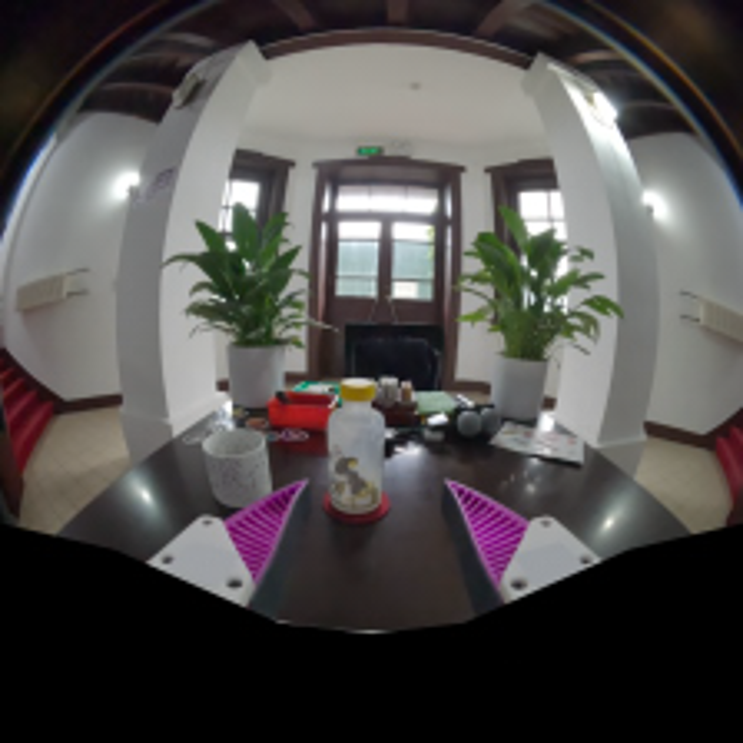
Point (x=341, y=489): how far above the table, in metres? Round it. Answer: about 0.04 m
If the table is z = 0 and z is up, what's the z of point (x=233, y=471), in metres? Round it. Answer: about 0.06 m
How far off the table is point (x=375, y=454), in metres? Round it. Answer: about 0.09 m
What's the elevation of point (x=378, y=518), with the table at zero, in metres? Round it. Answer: about 0.00 m
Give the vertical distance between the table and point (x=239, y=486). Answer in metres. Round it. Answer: about 0.04 m
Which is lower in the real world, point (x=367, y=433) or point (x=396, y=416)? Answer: point (x=396, y=416)
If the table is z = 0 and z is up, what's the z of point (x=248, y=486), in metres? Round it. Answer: about 0.03 m
